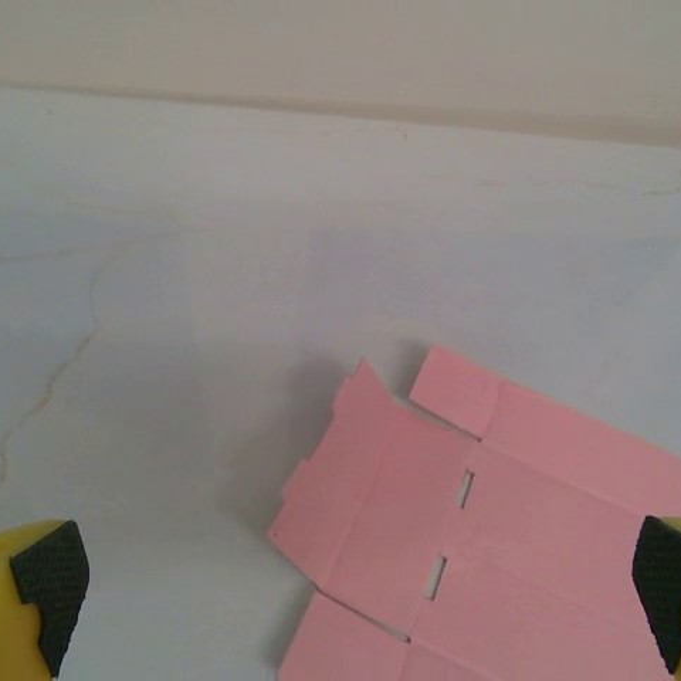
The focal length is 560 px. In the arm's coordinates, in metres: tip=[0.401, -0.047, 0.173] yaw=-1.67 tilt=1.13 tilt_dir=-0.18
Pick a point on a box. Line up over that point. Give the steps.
Box: pixel (521, 525)
Going straight down, the gripper lands at: (295, 677)
Offset right in the image: about 0.103 m
Offset up in the image: about 0.065 m
Image right, in the arm's axes = (cos(yaw), sin(yaw)) = (cos(-1.67), sin(-1.67)) = (-0.099, -0.995)
Image up, in the arm's axes = (-sin(yaw), cos(yaw)) = (0.995, -0.099)
Move = offset right * image right + offset up * image up = 0.103 * (-0.099, -0.995) + 0.065 * (0.995, -0.099) = (0.054, -0.109) m
Goal = tip + move = (0.401, -0.047) + (0.054, -0.109) = (0.455, -0.156) m
Length of the move = sqrt(0.054^2 + (-0.109)^2) = 0.122 m
Lined up already (within 0.02 m)? 0.122 >= 0.02, so no
